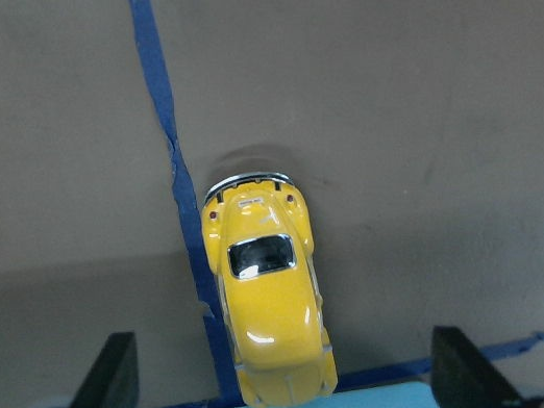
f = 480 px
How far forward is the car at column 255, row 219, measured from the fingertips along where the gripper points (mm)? 47 mm
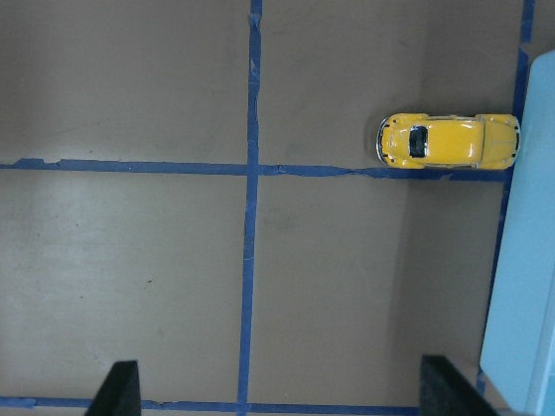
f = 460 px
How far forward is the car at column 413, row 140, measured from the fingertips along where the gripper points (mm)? 238 mm
